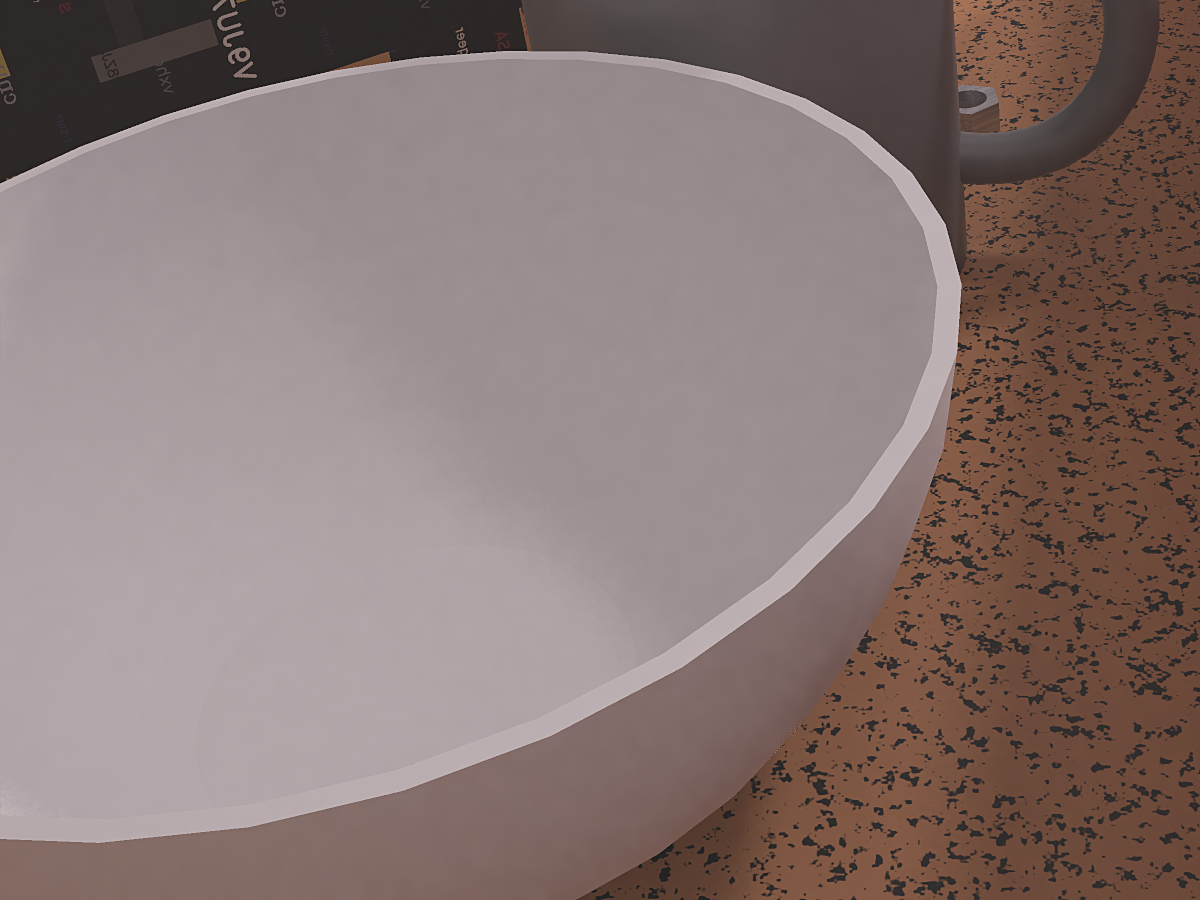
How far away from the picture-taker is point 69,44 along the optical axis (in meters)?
0.41

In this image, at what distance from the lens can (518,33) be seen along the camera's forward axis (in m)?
0.46

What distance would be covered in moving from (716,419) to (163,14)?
19.2cm

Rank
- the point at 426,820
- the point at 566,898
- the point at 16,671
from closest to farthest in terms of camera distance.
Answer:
the point at 426,820, the point at 566,898, the point at 16,671

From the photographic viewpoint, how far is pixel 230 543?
0.32 metres

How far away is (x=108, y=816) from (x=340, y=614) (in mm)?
53

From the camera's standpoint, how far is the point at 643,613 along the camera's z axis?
0.955 ft

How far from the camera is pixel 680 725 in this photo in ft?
0.63

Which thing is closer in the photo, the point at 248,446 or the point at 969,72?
the point at 248,446

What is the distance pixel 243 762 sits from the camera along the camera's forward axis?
11.04 inches

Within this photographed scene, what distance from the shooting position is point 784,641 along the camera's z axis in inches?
7.72

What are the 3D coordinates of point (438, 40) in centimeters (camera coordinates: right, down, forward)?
(-3.9, -10.0, 44.8)

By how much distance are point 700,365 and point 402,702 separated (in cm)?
7.4

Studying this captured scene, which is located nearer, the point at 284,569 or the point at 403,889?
the point at 403,889

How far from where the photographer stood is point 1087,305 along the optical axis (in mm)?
347

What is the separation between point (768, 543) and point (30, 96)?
0.741 ft

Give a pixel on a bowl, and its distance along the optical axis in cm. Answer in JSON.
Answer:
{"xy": [445, 472], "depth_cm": 32.3}

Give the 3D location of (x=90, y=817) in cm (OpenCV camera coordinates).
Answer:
(-7.4, 5.4, 26.7)
